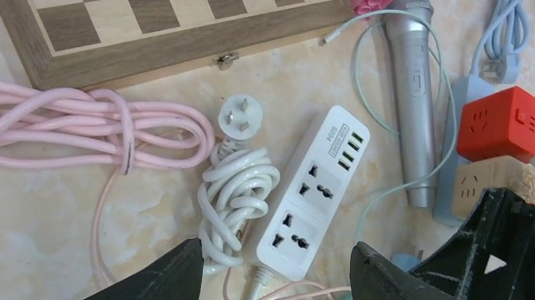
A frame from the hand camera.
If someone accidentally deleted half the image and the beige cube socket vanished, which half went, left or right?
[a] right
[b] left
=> a
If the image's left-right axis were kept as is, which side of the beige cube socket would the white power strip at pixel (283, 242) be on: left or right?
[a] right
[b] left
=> b
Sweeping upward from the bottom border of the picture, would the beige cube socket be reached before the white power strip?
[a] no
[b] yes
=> a
